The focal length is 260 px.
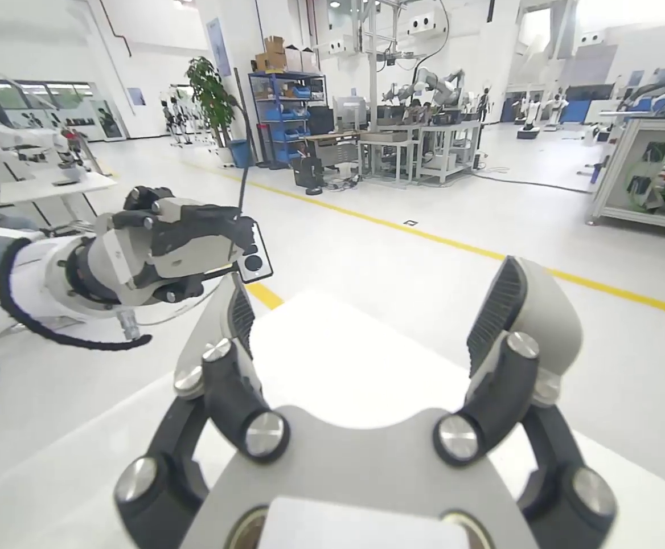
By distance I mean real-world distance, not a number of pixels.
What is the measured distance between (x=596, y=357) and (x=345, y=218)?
228.4cm

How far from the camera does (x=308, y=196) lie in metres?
3.568

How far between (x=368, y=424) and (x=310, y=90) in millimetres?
5891

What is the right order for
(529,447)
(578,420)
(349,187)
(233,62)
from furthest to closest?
(233,62) → (349,187) → (578,420) → (529,447)

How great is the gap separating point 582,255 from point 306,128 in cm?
469.4

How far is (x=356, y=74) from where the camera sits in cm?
564.5

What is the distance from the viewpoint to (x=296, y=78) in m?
4.622

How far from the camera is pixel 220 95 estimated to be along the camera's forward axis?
4850mm

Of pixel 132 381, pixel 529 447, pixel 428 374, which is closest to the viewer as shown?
pixel 529 447

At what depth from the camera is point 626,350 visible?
44.27 inches

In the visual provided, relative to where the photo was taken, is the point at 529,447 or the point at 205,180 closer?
the point at 529,447

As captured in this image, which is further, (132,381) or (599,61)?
(599,61)

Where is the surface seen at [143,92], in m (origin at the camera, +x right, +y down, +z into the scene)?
(-4.280, -4.215, 6.136)

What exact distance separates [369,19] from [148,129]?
584.8cm

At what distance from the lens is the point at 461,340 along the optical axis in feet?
4.334

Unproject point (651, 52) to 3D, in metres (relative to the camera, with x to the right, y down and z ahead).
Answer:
(6.483, -4.505, 3.986)

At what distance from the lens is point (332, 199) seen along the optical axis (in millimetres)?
3417

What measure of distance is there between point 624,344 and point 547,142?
6545 mm

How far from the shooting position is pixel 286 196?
3.662m

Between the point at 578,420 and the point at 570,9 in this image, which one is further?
the point at 570,9

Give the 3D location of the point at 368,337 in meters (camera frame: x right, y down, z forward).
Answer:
(0.081, 0.131, 0.546)

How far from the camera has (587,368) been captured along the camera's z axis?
3.566 feet

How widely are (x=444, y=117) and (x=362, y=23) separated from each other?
1.700 metres
